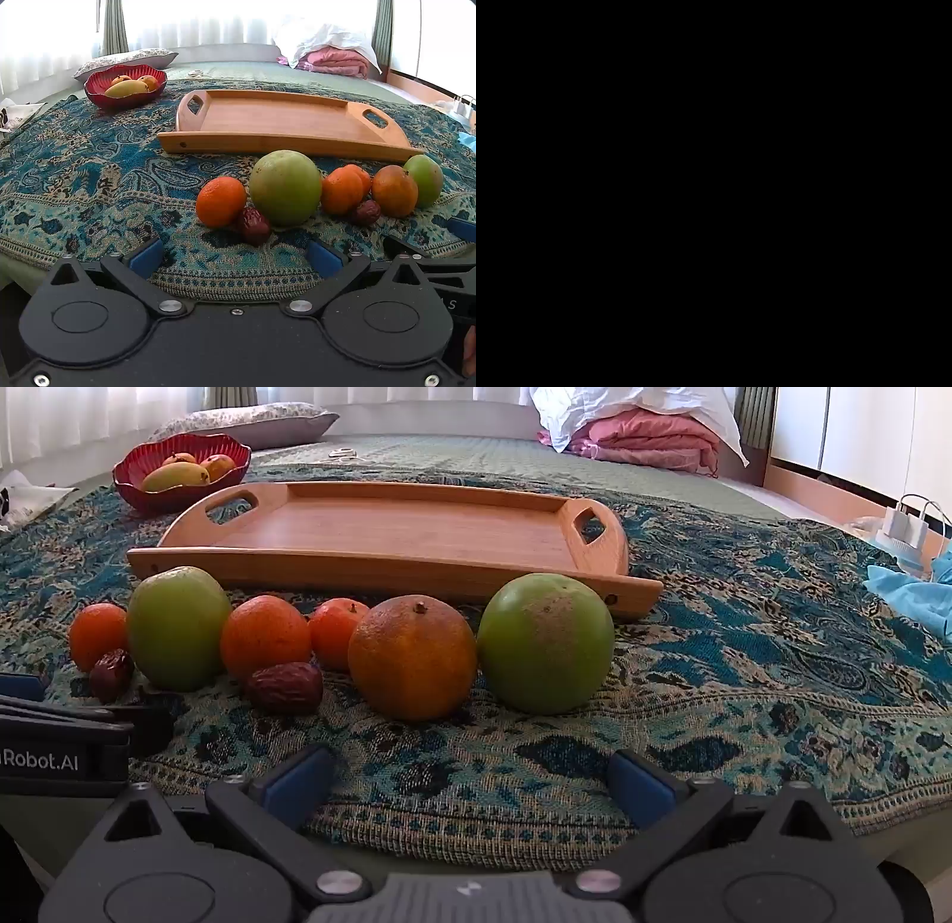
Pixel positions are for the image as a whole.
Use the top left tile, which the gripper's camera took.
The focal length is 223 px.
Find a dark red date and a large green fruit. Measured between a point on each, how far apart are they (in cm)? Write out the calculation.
Dark red date: pixel (253, 225), depth ~ 14.7 cm
Large green fruit: pixel (285, 187), depth ~ 15.3 cm
Difference across the image ~ 3.4 cm
Depth difference = 15.3 - 14.7 = 0.6 cm
Total distance = sqrt(difference across the image**2 + depth difference**2) = sqrt(3.4**2 + 0.6**2) = 3.5 cm
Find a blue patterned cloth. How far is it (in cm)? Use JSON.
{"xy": [89, 179], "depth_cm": 20.4}
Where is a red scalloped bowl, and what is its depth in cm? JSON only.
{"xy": [124, 102], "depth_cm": 41.9}
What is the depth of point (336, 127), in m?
0.332
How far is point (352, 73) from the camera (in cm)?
123.9
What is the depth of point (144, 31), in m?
1.348
